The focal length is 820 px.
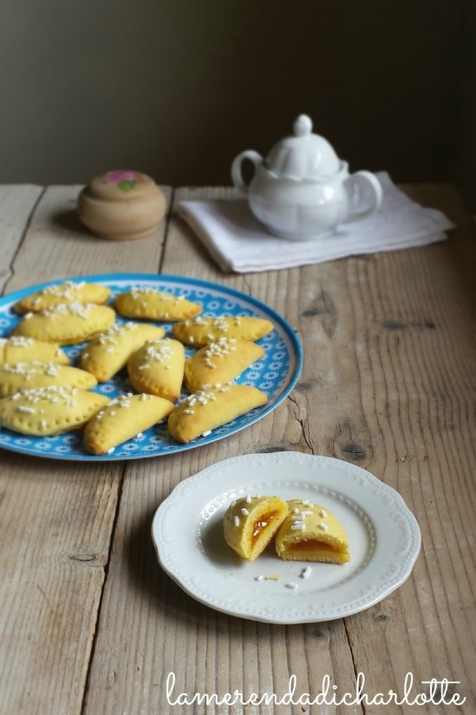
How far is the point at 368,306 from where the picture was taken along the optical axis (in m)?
1.27

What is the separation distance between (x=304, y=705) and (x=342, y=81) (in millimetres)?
1862

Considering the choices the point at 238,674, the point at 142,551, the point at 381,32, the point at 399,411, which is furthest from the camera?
the point at 381,32

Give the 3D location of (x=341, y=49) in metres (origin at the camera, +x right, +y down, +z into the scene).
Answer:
(0.27, -0.80, 2.15)

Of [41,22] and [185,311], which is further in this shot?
[41,22]

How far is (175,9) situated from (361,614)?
183 cm

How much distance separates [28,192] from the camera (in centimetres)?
169

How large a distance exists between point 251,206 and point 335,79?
2.94 ft

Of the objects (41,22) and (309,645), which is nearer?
(309,645)

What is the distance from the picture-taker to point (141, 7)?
2131 mm

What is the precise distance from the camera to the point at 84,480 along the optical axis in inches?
35.3

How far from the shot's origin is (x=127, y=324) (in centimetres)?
115

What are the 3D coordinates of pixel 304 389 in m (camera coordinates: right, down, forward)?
(0.09, 0.04, 1.05)

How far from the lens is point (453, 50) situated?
2.13 metres

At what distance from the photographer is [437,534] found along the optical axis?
31.7 inches

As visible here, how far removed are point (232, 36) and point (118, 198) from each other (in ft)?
3.08

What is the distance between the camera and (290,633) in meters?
0.70

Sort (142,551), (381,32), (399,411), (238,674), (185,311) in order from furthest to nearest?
(381,32), (185,311), (399,411), (142,551), (238,674)

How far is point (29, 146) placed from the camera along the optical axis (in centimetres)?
233

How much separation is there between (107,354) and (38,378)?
0.33ft

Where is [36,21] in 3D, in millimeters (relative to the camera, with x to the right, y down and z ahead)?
(-528, -882, 2162)

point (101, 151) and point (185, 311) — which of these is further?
point (101, 151)

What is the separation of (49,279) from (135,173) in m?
0.29
